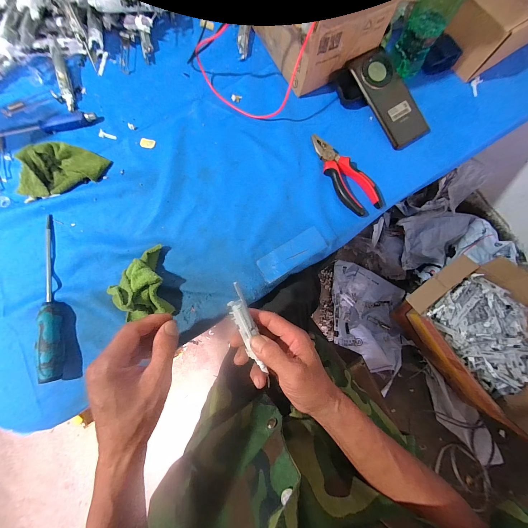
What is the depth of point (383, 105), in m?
0.40
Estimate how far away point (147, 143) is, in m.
0.41
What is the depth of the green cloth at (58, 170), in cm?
38.0
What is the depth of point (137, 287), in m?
0.31
